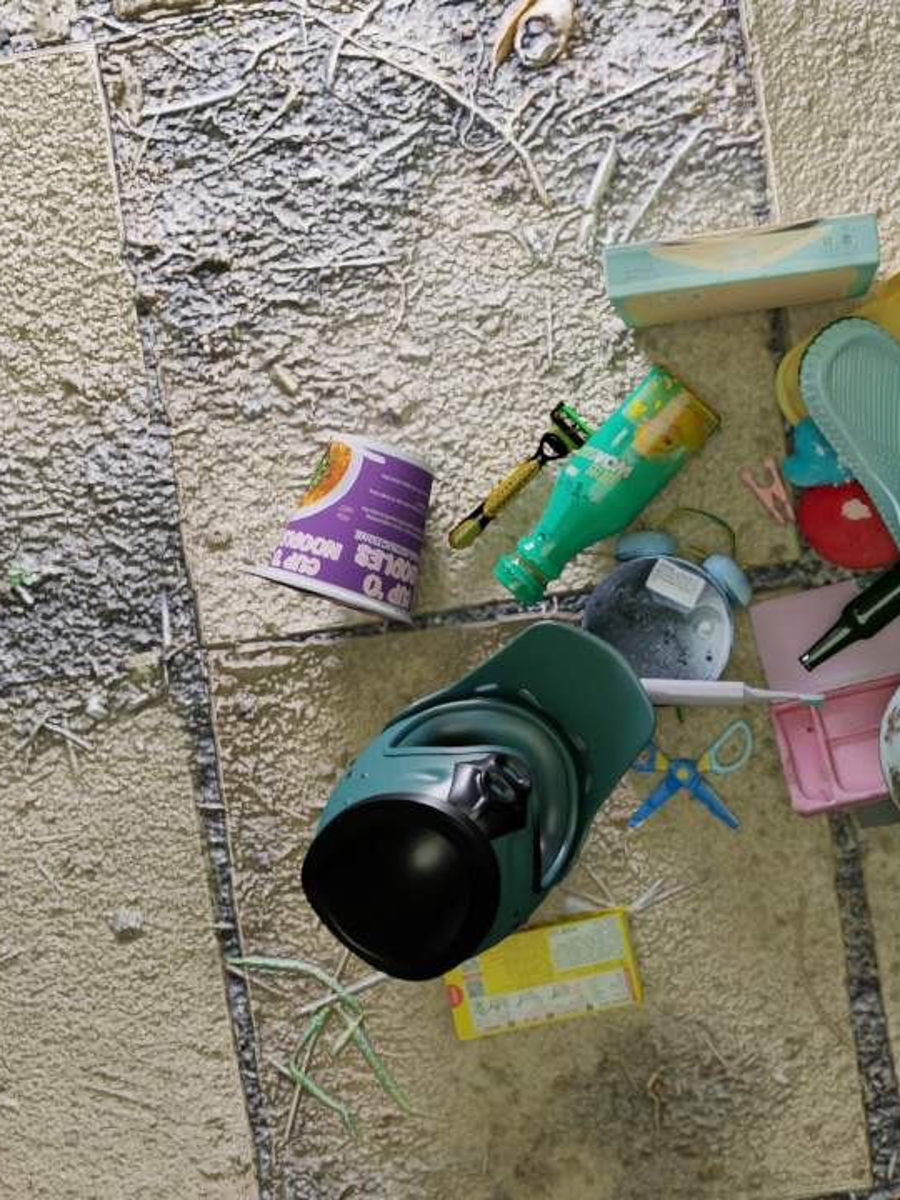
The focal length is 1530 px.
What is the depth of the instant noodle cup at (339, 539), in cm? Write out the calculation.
Edge pixels: (248, 567), (407, 622)
Real size ≈ 13.0 cm
Size in the image = √((407 - 248)² + (622 - 567)²) = 168 px
Distance = focal length · real size / size in the image = 1530 · 13.0 / 168 = 118.4 cm
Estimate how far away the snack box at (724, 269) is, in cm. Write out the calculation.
Edge pixels: (606, 288), (879, 253)
Real size ≈ 20.3 cm
Size in the image = √((879 - 606)² + (288 - 253)²) = 275 px
Distance = focal length · real size / size in the image = 1530 · 20.3 / 275 = 112.9 cm
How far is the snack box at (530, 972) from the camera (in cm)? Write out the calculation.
Edge pixels: (446, 998), (634, 956)
Real size ≈ 15.4 cm
Size in the image = √((634 - 446)² + (998 - 956)²) = 193 px
Distance = focal length · real size / size in the image = 1530 · 15.4 / 193 = 122.1 cm
